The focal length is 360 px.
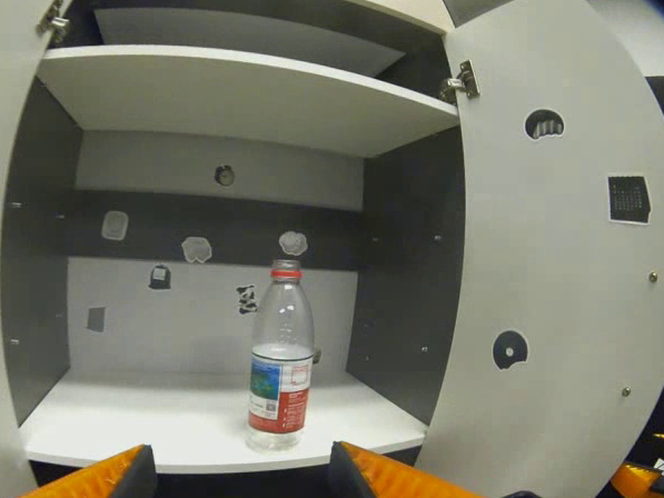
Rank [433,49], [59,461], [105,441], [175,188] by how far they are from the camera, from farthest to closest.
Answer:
[175,188] > [433,49] > [105,441] > [59,461]

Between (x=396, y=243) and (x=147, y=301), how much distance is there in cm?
40.5

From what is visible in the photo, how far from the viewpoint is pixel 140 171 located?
498mm

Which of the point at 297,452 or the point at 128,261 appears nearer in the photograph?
the point at 297,452

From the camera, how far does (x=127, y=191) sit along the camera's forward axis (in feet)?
1.598

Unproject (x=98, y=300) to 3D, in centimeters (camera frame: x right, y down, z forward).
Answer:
(-36.1, 8.8, 46.2)

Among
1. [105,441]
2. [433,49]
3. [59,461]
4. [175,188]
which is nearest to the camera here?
[59,461]

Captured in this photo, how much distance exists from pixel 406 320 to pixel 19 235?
19.82 inches

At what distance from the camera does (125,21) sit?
354 millimetres

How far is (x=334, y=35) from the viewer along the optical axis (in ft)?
1.482

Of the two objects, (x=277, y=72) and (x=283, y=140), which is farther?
(x=283, y=140)

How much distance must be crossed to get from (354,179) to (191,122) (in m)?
0.307

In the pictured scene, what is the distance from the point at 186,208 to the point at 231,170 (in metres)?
0.106

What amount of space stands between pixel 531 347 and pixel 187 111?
51.8 centimetres

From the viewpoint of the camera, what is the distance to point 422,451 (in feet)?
1.241

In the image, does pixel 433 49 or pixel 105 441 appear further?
pixel 433 49

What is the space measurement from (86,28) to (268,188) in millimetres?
415

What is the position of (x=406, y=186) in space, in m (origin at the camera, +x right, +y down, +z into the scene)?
(0.116, -0.108, 0.529)

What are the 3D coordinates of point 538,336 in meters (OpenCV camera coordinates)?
(0.198, 0.082, 0.282)

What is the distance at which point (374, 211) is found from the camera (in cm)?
61.3

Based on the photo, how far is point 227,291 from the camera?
1.830 feet

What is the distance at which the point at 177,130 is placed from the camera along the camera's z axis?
50.4cm

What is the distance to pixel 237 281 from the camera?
0.565 m
